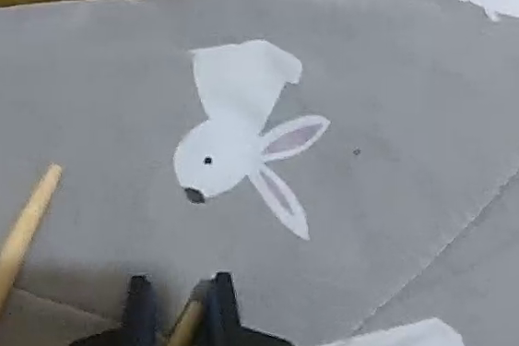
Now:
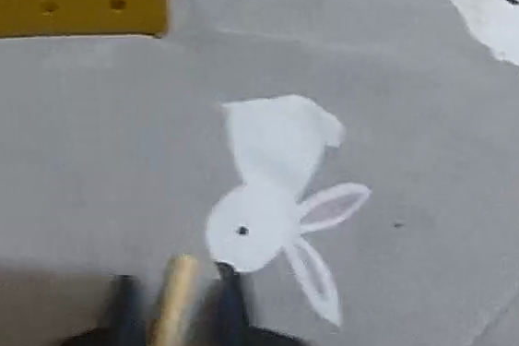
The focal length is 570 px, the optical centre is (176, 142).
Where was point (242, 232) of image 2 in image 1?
[208, 161]
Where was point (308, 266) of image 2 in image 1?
[272, 189]
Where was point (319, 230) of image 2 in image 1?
[281, 158]
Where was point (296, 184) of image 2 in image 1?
[258, 118]
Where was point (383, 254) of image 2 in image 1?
[342, 179]
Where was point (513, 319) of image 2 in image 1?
[476, 239]
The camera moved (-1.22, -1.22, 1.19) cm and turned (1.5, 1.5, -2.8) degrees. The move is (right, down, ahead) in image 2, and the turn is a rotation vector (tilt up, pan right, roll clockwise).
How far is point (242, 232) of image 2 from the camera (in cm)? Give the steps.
In image 1: (208, 161)
Lens distortion: small
Corrected for the turn = (208, 161) rotated by (-1.5, -1.5, 2.8) degrees = (192, 177)
Parallax in y = 177 − 232 = -55 px
Pixels from centre = 177 − 142 = 35 px
Depth = (focal length × move down − pixels from centre × move ahead) / parallax = (570 × (-1.22) − 35 × 1.19) / (-55) = (-695.4 − 41.65) / (-55) = -737.05 / (-55) = 13.4 cm
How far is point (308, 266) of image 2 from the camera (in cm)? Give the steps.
In image 1: (272, 189)
Lens distortion: small
Corrected for the turn = (272, 189) rotated by (-1.5, -1.5, 2.8) degrees = (254, 208)
Parallax in y = 208 − 266 = -58 px
Pixels from centre = 208 − 142 = 66 px
Depth = (focal length × move down − pixels from centre × move ahead) / parallax = (570 × (-1.22) − 66 × 1.19) / (-58) = (-695.4 − 78.54) / (-58) = -773.94 / (-58) = 13.3 cm
